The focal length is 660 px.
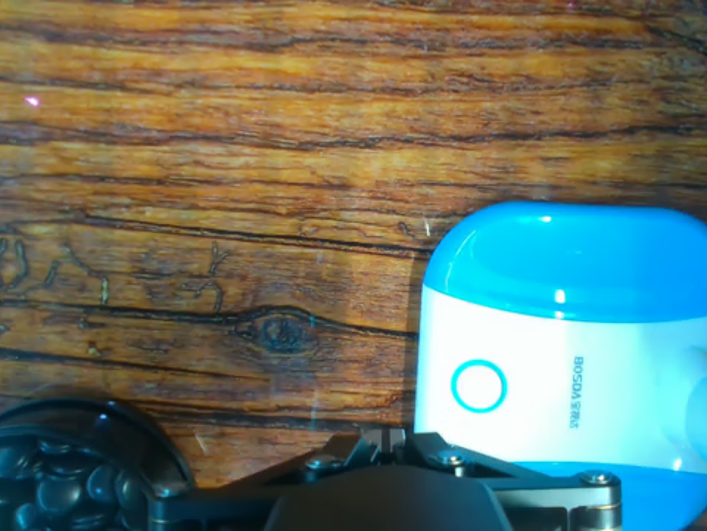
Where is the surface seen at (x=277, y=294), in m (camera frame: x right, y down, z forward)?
(-0.038, 0.015, 0.340)

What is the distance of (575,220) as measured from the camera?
30.5 centimetres

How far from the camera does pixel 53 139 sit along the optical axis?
13.12 inches

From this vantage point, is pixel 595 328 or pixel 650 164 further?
pixel 650 164

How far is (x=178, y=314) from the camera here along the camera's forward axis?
1.129ft

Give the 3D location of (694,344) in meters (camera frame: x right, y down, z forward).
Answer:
(0.158, 0.037, 0.301)

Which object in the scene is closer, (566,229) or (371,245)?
(566,229)

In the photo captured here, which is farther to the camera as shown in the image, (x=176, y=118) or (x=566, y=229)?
(x=176, y=118)

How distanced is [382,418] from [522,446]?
0.07 metres

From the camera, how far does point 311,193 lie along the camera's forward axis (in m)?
0.33

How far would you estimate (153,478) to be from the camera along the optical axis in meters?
0.32

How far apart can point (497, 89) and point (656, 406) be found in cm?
16.7

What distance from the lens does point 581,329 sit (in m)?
0.30

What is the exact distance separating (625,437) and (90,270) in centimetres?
27.1

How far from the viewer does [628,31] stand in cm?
31.2

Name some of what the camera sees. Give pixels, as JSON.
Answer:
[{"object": "small blue ring", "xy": [479, 387]}]

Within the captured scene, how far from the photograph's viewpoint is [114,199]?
13.25 inches

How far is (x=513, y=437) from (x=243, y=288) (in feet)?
0.49
